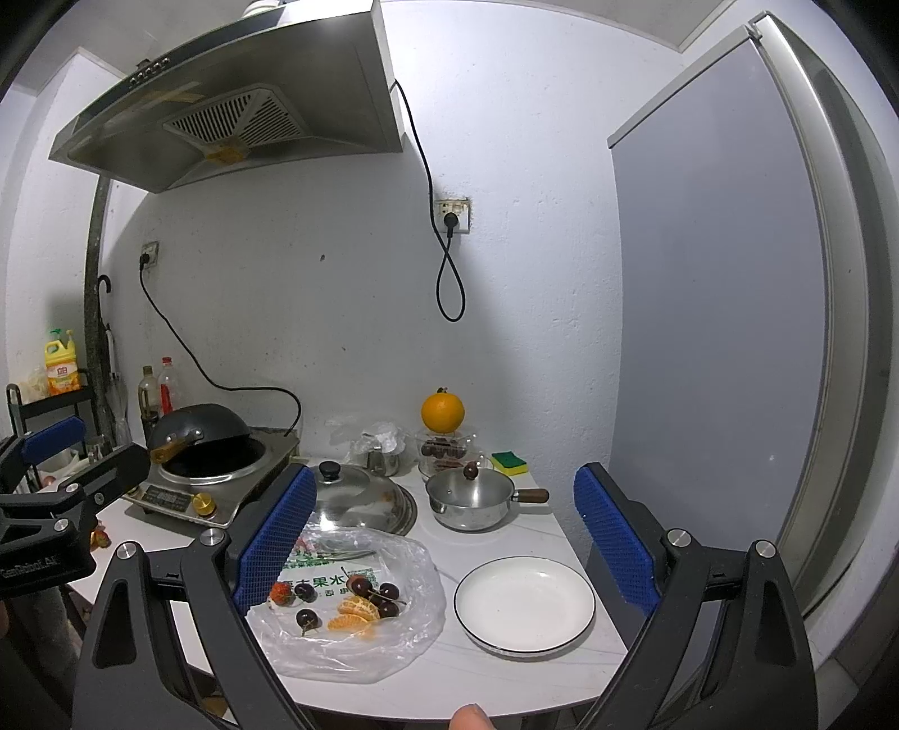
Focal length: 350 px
Camera-relative depth: does the white plate at (x=516, y=607) move closer or farther to get to the whole orange at (x=441, y=409)?

farther

Compared to the whole orange at (x=441, y=409), which way vertically is the white plate at (x=516, y=607) in the image, down or up?

down

Is the width of the whole orange at (x=441, y=409) larger than 0.06 m? Reply YES or NO.

YES

